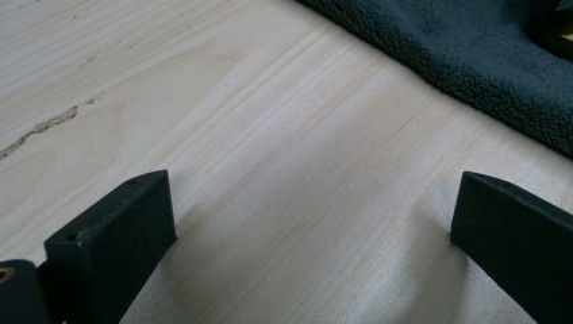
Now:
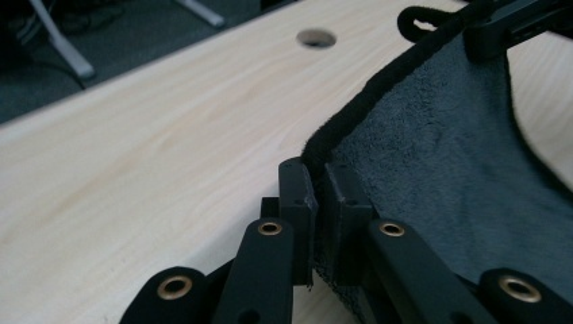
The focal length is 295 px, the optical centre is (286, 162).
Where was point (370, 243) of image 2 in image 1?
on the gripper
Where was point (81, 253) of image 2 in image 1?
out of view
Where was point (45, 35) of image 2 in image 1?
out of view
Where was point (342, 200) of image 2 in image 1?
on the gripper
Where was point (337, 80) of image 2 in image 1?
out of view
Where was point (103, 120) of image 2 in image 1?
out of view
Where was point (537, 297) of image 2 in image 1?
on the gripper
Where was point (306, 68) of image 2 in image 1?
out of view
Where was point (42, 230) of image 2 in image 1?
out of view
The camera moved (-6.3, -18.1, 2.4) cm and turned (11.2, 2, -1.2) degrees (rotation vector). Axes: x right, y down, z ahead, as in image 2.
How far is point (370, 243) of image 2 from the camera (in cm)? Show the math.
Same point in image 1: it moves with the camera, so can't triangulate
Depth ≈ 6.5 cm
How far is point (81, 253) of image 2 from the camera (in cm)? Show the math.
Same point in image 1: out of view, so can't triangulate
Depth ≈ 18.7 cm
